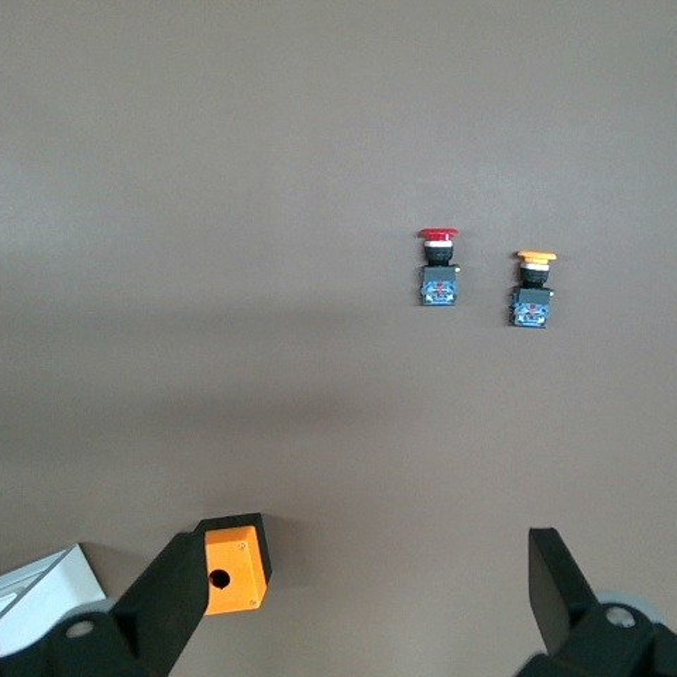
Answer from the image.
the move, not forward, that aims the claw at the red-capped? Answer in a sentence. -> The horizontal and vertical correction to target the red-capped is 0.044 m to the right and 0.121 m up.
Would the hand remain short of the red-capped following a 0.29 m forward move along its axis? -> yes
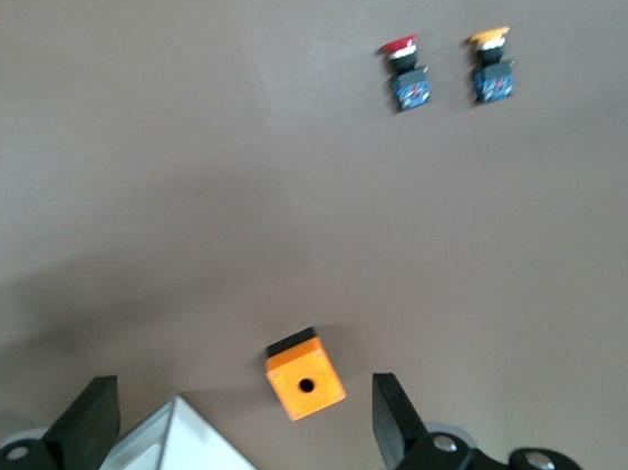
the move, not forward, that aims the claw at the red-capped? Answer in a sentence. -> The horizontal and vertical correction to target the red-capped is 0.149 m to the right and 0.222 m up.
Would the hand remain short of the red-capped following a 0.16 m forward move along its axis? -> yes
